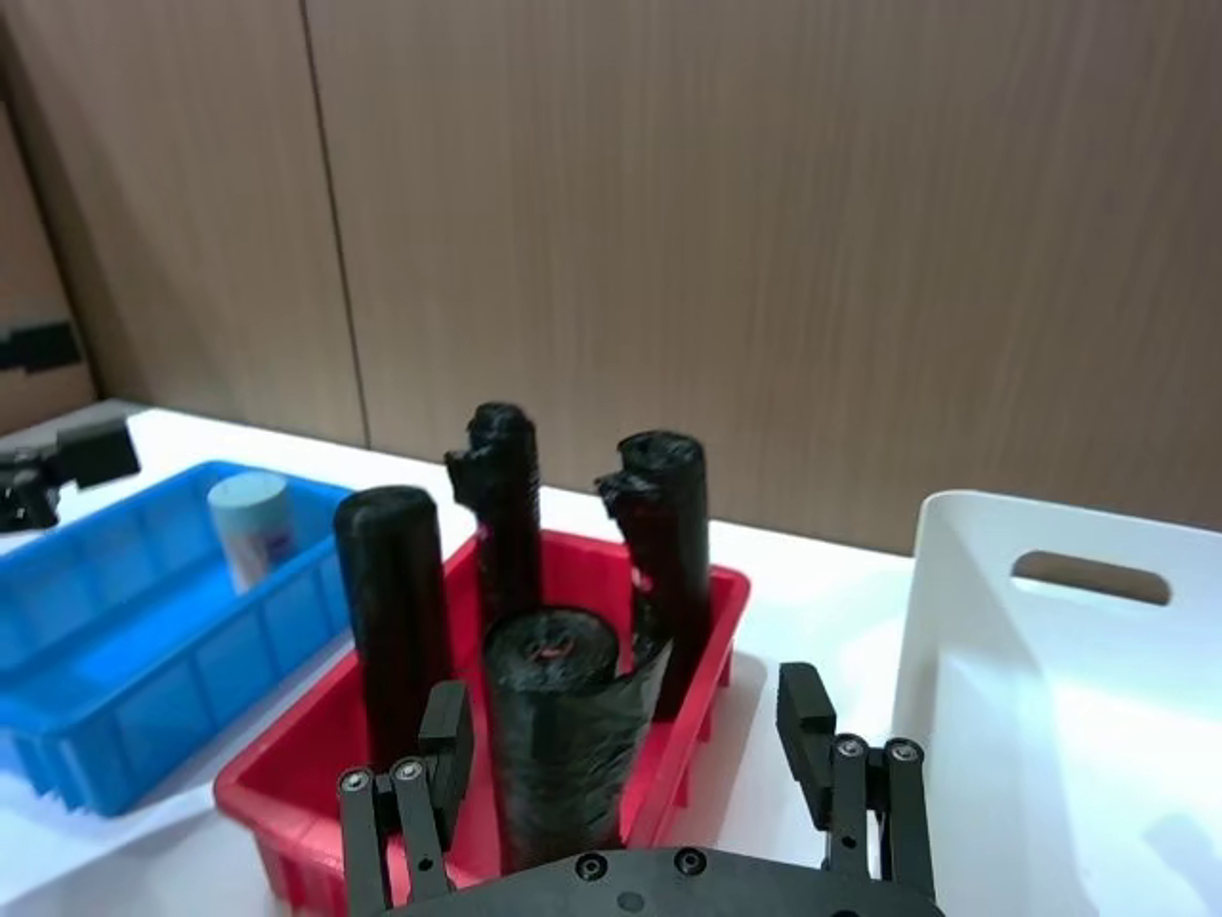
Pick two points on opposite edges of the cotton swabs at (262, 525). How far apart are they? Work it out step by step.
True span ~ 4.6 cm
Edges: (221, 539), (291, 516)
Span in pixels = sqrt((291 - 221)**2 + (539 - 516)**2) = 74 px
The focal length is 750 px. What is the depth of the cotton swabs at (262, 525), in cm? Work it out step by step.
Distance = focal length * true span / span in pixels = 750 * 4.6 / 74 = 46.6 cm
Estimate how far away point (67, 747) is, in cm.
34.1
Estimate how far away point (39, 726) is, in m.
0.336
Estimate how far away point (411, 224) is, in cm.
64.0
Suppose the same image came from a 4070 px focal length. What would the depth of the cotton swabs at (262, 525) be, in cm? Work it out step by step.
Distance = focal length * true span / span in pixels = 4070 * 4.6 / 74 = 253.0 cm
